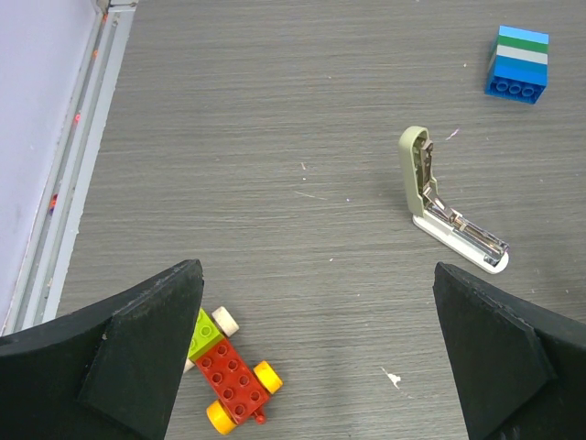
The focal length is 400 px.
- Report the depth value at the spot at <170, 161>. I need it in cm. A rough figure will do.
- 47 centimeters.
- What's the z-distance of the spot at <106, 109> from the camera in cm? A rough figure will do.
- 52 centimeters.
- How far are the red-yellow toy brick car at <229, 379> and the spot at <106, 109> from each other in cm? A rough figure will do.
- 38 centimeters.
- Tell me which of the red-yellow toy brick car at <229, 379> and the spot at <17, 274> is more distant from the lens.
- The spot at <17, 274>.
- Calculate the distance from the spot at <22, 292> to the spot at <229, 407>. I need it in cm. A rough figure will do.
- 28 centimeters.
